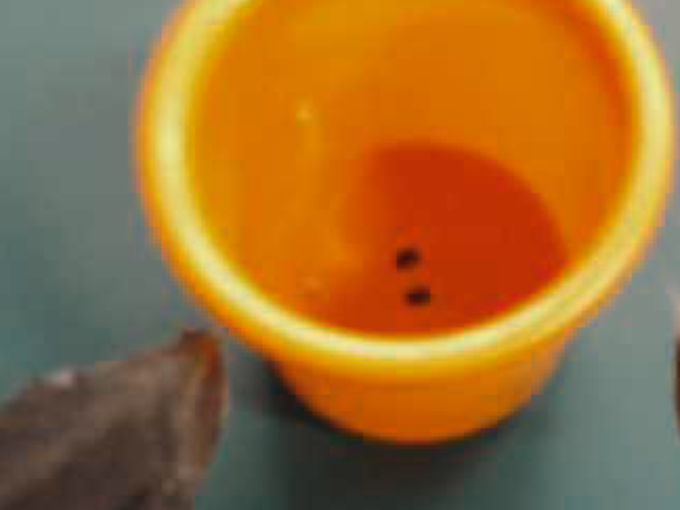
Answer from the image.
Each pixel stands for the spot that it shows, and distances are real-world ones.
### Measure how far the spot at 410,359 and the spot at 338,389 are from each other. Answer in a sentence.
The estimated distance from the spot at 338,389 to the spot at 410,359 is 2.3 centimeters.

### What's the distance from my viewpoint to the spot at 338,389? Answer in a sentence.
In this image, the depth of the spot at 338,389 is roughly 14.8 centimeters.

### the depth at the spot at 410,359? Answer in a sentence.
The z-distance from the camera to the spot at 410,359 is 12.7 centimeters.

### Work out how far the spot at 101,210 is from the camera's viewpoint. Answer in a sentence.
The spot at 101,210 lies at roughly 19.6 centimeters from the camera.

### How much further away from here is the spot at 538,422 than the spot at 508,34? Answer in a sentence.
How much farther the spot at 538,422 is than the spot at 508,34 from the camera: 2.5 centimeters.

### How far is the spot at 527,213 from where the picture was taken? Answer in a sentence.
The spot at 527,213 appears at a camera distance of 17.7 centimeters.

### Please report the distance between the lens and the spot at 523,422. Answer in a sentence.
The spot at 523,422 sits 18.0 centimeters from the camera.

